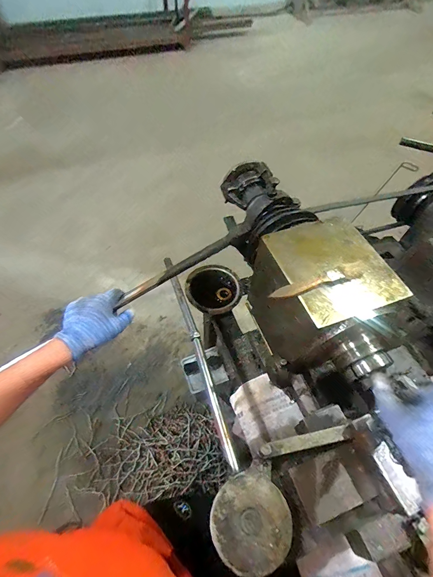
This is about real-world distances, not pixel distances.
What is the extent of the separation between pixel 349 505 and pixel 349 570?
0.548 ft

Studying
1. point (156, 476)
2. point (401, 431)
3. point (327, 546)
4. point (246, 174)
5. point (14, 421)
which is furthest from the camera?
point (14, 421)

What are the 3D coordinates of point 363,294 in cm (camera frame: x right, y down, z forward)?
(20.4, 0.8, 41.5)

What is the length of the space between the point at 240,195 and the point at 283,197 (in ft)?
0.345

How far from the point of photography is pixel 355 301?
0.410 m

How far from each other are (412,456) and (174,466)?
1051mm

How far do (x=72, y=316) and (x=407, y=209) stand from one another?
2.390 ft

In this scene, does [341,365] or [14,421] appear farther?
[14,421]

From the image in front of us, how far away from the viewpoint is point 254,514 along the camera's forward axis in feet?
1.230

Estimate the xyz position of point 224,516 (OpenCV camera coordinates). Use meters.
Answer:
(0.009, 0.286, 0.374)

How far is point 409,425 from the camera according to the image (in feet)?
0.973

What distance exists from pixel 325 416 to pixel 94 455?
106.6cm

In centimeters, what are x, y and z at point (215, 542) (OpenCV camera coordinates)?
(-0.1, 30.5, 35.9)

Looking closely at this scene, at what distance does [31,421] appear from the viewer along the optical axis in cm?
125.8

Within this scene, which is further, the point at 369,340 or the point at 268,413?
the point at 268,413

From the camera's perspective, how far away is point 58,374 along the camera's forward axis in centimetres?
135.4

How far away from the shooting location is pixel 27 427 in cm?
124.5

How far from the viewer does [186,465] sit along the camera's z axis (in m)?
1.131

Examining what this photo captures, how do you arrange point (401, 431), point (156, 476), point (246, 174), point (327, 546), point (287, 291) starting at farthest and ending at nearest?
point (156, 476) → point (246, 174) → point (327, 546) → point (287, 291) → point (401, 431)

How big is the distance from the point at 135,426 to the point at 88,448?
0.641 ft

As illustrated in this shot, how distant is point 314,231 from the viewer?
0.483m

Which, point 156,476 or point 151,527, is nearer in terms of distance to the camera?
point 151,527

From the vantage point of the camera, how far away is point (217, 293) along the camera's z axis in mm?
733
